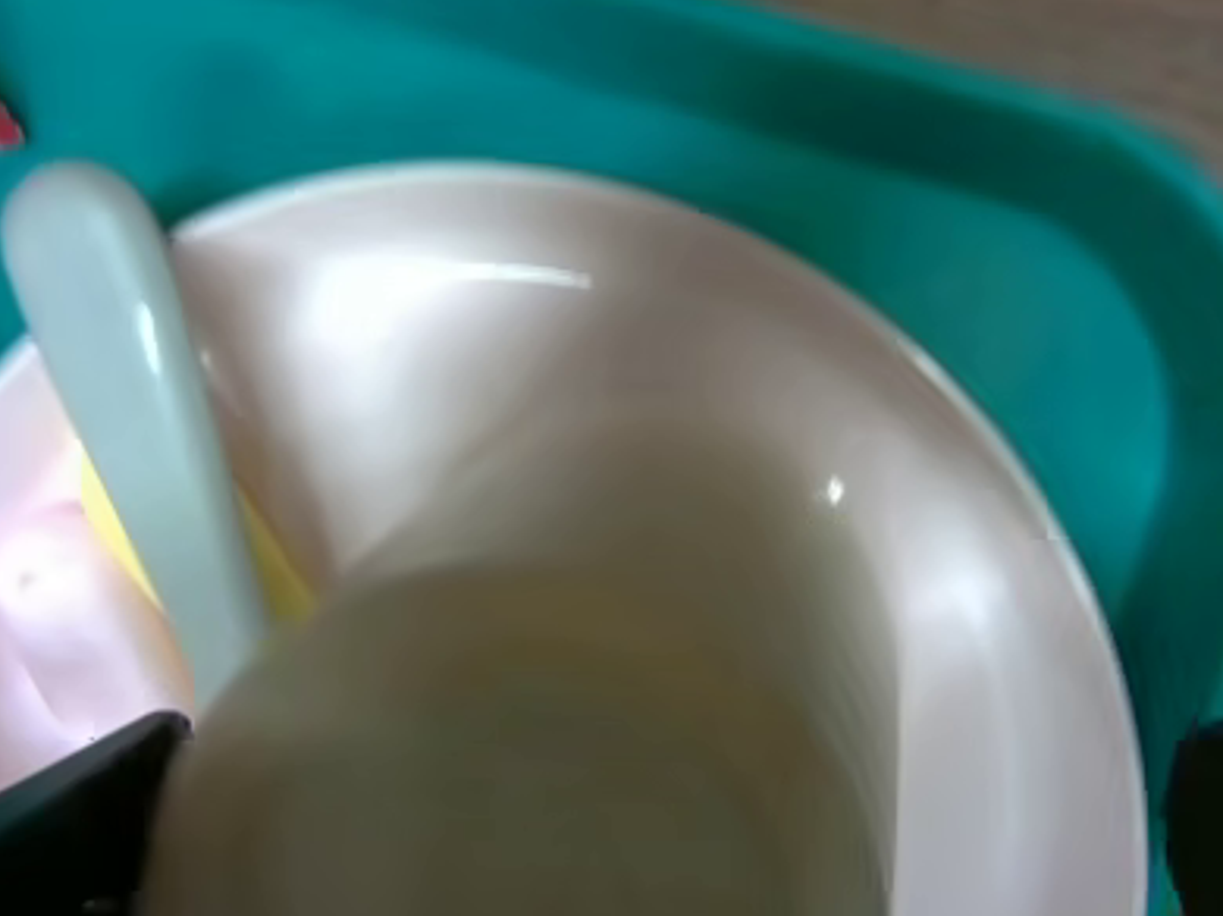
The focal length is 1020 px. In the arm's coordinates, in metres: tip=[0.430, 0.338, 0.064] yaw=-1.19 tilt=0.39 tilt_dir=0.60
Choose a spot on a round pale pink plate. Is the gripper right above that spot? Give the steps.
Round pale pink plate: at (434, 302)
Where the gripper would land: (685, 769)
Gap right in the picture ≈ -0.042 m
Gap up in the picture ≈ 0.046 m
Picture right, in the arm's axes = (cos(yaw), sin(yaw)) = (cos(-1.19), sin(-1.19)) = (0.372, -0.928)
Picture up, in the arm's axes = (-sin(yaw), cos(yaw)) = (0.928, 0.372)
Move = gap right × picture right + gap up × picture up = -0.042 × (0.372, -0.928) + 0.046 × (0.928, 0.372) = (0.027, 0.056) m
Goal = tip + move = (0.430, 0.338) + (0.027, 0.056) = (0.457, 0.394) m
Distance to move = √(0.027² + 0.056²) = 0.062 m
Lined up (within 0.02 m)? 0.062 ≥ 0.02, so no
